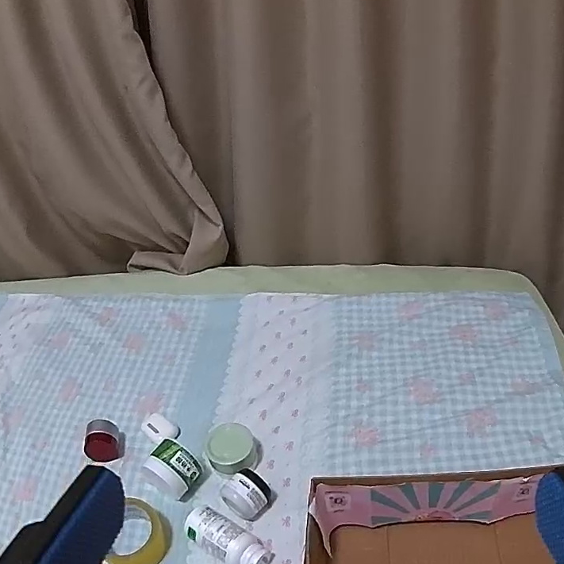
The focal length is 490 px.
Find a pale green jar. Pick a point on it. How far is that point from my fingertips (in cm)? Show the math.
Where the fingertips would meet: at (332, 462), depth ≈ 12.9 cm
Pale green jar: at (232, 446), depth ≈ 61.8 cm
Ahead = object depth − fingertip depth = 61.8 − 12.9 = 48.9 cm
Right of the fingertips ≈ -12.7 cm
Down from the fingertips ≈ 11.9 cm
Straight-line distance = √(ahead² + right² + down²) = √(48.9² + (-12.7)² + 11.9²) = 51.9 cm
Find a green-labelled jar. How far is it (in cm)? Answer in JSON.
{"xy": [171, 466], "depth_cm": 57.5}
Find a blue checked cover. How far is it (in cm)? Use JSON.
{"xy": [406, 370], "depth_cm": 75.0}
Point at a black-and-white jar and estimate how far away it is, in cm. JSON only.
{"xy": [245, 491], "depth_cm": 56.1}
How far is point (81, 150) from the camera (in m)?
0.85
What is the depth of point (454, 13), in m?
0.71
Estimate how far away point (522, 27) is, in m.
0.72
